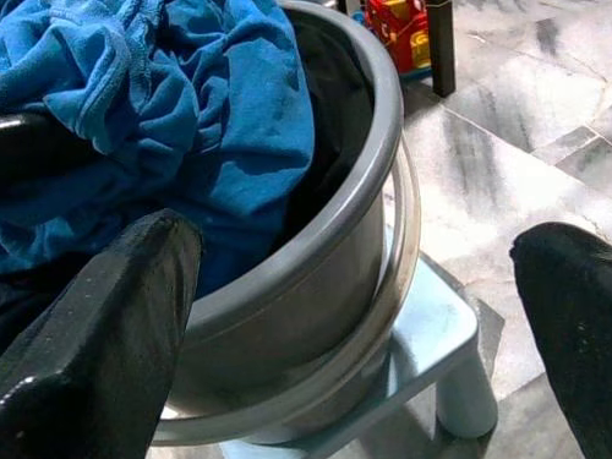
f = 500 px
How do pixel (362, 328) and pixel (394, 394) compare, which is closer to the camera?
pixel (362, 328)

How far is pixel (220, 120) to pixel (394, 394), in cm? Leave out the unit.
35.8

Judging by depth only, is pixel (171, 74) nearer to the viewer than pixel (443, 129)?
yes

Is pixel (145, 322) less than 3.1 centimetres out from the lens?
no

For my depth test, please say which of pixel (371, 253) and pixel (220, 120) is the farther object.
pixel (371, 253)

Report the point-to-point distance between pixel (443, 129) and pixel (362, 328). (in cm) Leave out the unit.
82.1

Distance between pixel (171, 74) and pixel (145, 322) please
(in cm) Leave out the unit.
17.9

